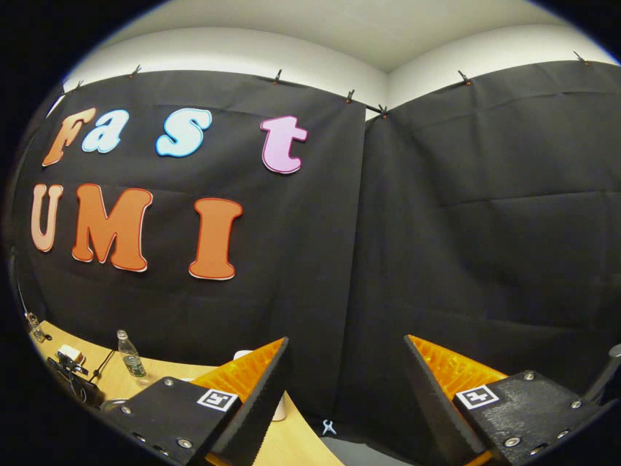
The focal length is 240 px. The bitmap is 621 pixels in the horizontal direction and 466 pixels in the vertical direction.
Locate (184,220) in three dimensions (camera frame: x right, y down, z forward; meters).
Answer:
(-0.399, -0.044, 0.657)

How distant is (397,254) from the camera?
2.439ft

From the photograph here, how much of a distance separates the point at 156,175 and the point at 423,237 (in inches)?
34.59

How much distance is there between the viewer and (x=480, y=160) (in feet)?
1.599

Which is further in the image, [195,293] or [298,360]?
[298,360]

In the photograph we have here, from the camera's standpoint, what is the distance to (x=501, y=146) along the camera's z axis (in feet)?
1.391

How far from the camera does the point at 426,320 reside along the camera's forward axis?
1.941 ft

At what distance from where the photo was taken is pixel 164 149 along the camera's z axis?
0.613 m

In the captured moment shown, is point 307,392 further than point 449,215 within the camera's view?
Yes

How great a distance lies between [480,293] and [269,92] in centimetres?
104.2

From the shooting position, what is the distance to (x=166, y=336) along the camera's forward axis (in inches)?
25.01

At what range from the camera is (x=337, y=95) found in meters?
0.842

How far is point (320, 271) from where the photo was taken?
83.6 cm

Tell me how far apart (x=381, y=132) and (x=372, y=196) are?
0.327 meters

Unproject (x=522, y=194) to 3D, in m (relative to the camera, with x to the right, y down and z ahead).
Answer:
(0.499, -0.111, 0.377)

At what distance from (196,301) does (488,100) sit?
1.208m

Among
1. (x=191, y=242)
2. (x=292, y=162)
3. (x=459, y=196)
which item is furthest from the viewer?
(x=292, y=162)

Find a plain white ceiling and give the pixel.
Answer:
(387, 14)
